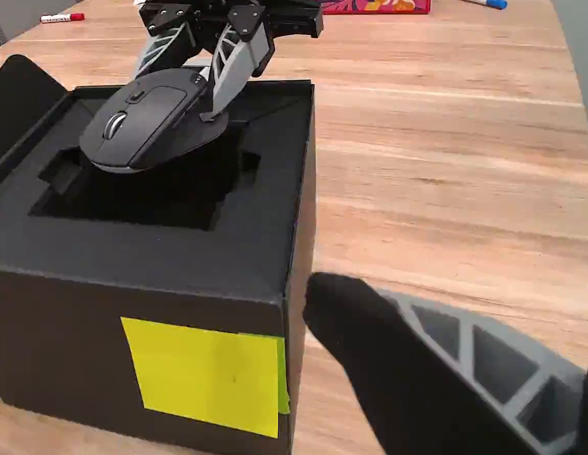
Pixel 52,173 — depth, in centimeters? Along the camera's viewing axis, pixel 52,173 is 33.0 centimetres out.
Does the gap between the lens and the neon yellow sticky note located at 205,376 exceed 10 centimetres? yes
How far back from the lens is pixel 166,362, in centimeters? Pixel 166,362 has a depth from the camera of 26.0 centimetres.
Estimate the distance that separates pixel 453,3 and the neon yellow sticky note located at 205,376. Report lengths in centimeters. The distance from pixel 453,3 to the neon yellow sticky note located at 205,376 is 94.9 centimetres.
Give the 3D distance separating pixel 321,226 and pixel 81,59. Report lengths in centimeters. distance from pixel 321,226 to pixel 81,59 is roughly 66.6 centimetres
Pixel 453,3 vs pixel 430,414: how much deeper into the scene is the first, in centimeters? Subtracting the depth of pixel 430,414 from that of pixel 453,3 gives 89.3 centimetres.
